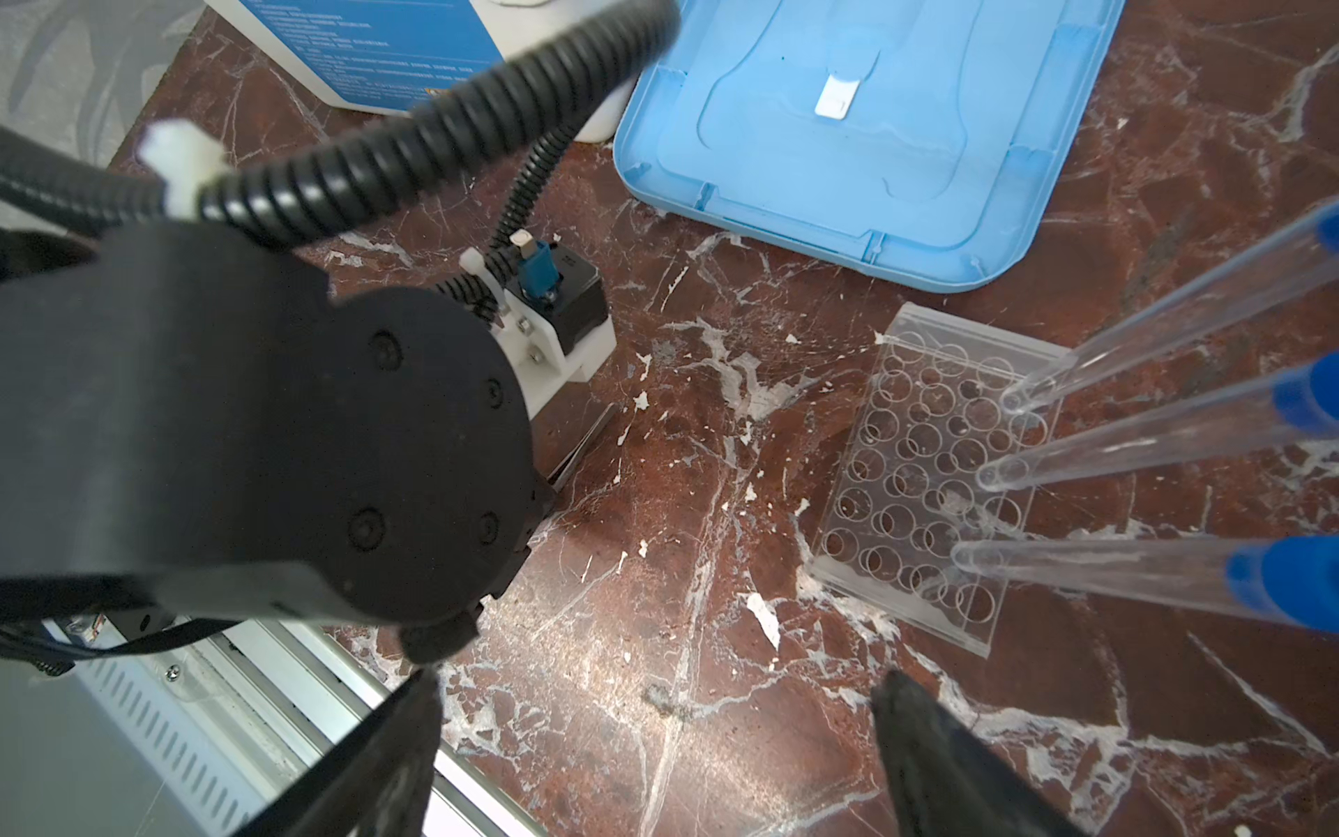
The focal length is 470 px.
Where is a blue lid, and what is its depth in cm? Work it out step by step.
Pixel: (904, 187)
Edges: (614, 146), (1069, 146)
Size in pixels = 1069 − 614 = 455 px
Real size ≈ 25.5 cm
Distance from the camera = focal length × real size / size in pixels = 470 × 25.5 / 455 = 26.3 cm
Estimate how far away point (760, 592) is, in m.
0.252
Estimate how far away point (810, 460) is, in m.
0.260
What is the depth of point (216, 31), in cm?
45.7
